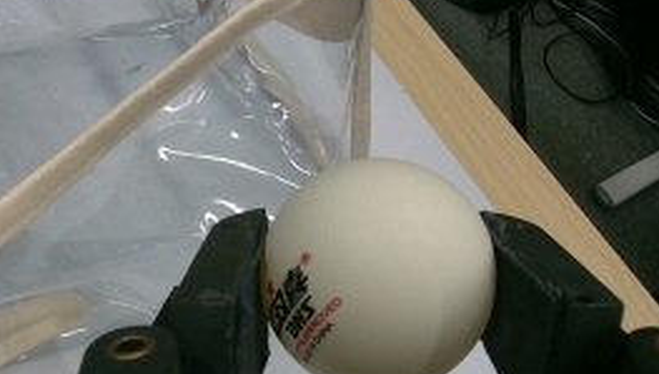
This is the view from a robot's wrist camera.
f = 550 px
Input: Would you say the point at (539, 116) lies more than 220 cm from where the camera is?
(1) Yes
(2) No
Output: (2)
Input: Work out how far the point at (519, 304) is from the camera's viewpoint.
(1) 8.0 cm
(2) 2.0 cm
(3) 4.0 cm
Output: (1)
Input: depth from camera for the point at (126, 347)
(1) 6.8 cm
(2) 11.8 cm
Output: (1)
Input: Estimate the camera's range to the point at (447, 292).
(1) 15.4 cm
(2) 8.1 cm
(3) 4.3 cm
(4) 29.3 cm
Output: (2)
